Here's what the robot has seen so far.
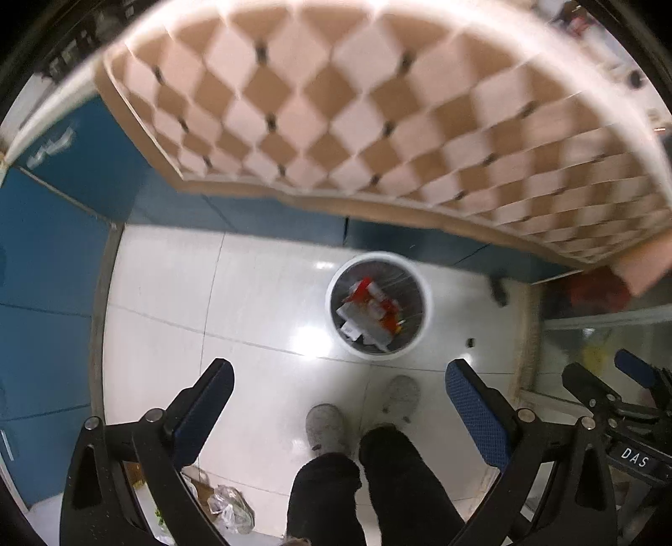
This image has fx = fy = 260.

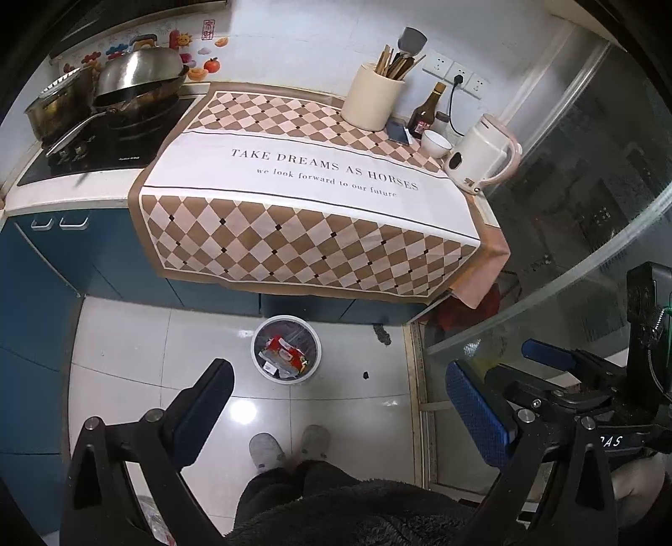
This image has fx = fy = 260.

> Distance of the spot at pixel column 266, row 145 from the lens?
roughly 21.8 in
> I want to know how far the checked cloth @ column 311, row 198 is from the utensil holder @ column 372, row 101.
roughly 16.8 in
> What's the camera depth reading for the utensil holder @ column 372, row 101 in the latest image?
roughly 24.9 in
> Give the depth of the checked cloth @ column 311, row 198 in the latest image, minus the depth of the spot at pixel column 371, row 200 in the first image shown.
4.9 in
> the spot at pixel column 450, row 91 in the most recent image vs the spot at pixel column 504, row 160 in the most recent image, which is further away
the spot at pixel column 450, row 91 in the most recent image
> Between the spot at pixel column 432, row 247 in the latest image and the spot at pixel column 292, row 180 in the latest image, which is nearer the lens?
the spot at pixel column 292, row 180 in the latest image
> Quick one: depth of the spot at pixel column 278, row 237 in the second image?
roughly 21.7 in
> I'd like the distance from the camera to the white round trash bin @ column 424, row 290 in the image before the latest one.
roughly 21.5 in
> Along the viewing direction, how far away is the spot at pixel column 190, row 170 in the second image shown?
roughly 18.1 in
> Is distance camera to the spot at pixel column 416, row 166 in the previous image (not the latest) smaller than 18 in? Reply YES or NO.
YES
